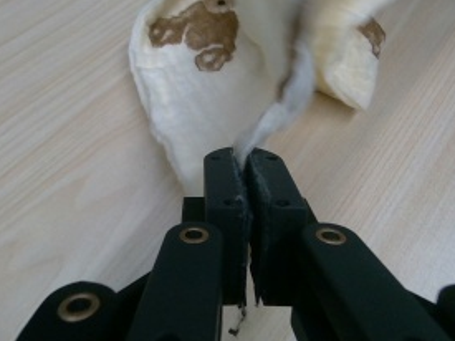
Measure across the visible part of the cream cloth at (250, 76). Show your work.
True size ≈ 12.4 cm
Edges: (134, 76), (374, 76)
Apparent size = 374 - 134 = 240 px
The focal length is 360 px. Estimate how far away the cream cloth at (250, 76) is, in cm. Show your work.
Distance = focal length * true size / apparent size = 360 * 12.4 / 240 = 18.6 cm
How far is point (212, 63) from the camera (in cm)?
19.4
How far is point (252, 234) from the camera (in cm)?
8.9
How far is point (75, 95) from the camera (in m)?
0.195
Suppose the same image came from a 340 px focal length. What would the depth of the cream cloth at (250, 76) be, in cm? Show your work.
Distance = focal length * true size / apparent size = 340 * 12.4 / 240 = 17.6 cm
